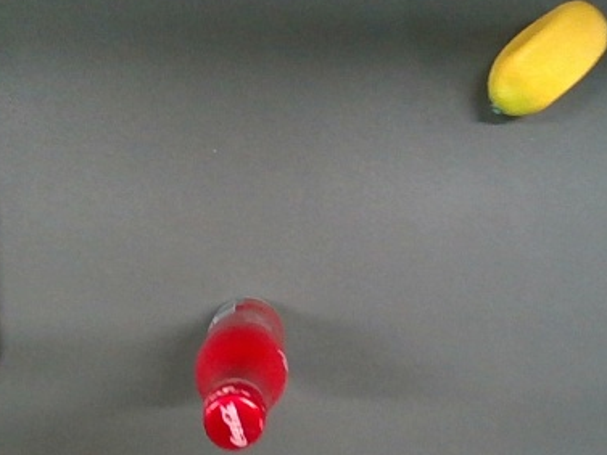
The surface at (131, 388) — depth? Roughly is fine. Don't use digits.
seventeen inches
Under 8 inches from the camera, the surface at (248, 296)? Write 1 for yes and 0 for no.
0
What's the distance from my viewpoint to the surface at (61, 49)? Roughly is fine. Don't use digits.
seventeen inches
